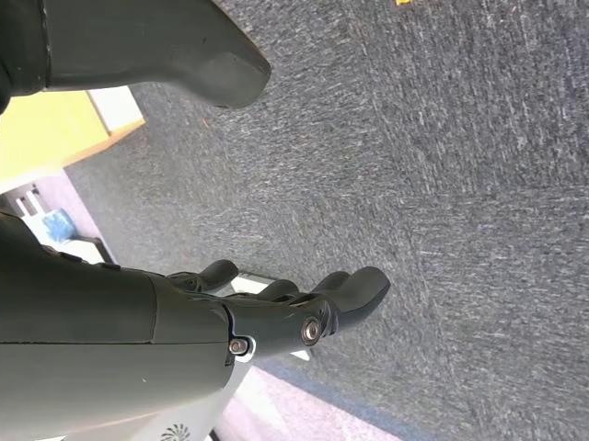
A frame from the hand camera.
- depth of the spot at pixel column 523, row 367 (inches): 32.2
- depth to the spot at pixel column 459, row 290 (inches): 32.3
- camera distance difference the spot at pixel column 335, row 202 vs the spot at pixel column 437, row 232 (inches): 5.6
- measured distance the spot at pixel column 437, row 232 to the spot at pixel column 271, row 260 (inches): 23.3
